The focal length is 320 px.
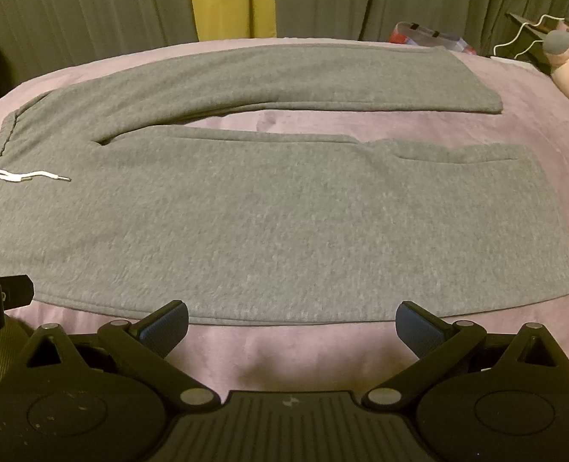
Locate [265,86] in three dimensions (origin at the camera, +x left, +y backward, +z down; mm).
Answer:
(22, -338, -166)

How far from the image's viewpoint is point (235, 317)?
20.7 centimetres

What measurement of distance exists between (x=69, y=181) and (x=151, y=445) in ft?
1.04

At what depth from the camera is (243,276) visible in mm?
222

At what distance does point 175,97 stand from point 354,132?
0.680ft

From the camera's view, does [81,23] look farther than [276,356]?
Yes

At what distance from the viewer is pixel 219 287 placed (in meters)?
0.22

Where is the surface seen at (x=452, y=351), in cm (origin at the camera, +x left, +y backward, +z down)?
(-4.4, -7.1, 3.2)

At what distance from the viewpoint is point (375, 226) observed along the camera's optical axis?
9.50 inches

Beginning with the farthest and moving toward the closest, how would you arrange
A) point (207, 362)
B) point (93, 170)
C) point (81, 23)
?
point (81, 23), point (93, 170), point (207, 362)

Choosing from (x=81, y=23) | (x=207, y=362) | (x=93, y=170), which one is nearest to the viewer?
(x=207, y=362)

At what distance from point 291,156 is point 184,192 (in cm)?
10.0

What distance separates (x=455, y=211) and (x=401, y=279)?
0.285 ft

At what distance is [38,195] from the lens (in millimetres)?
265

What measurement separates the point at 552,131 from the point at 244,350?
48.7 cm

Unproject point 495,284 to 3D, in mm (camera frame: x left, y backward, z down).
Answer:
(-167, -209, 42)

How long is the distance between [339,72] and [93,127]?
31.0cm

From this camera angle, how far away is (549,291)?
0.657ft

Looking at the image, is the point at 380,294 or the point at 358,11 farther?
the point at 358,11

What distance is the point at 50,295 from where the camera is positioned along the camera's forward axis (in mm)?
211

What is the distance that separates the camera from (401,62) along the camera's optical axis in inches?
14.92

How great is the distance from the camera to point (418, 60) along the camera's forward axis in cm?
38.6

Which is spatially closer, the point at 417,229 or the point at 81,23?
the point at 417,229
